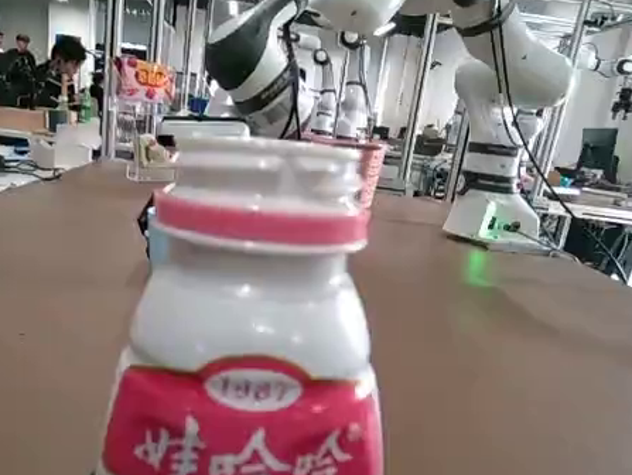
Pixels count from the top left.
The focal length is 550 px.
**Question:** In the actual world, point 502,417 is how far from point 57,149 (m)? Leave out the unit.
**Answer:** 1.455

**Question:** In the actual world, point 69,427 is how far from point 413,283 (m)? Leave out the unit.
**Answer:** 0.565

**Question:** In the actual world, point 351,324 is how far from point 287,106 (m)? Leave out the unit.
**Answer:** 0.685

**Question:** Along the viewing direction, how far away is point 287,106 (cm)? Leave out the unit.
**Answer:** 75.2

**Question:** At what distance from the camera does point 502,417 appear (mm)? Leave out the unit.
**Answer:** 435

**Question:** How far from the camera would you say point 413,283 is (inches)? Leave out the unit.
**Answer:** 31.6

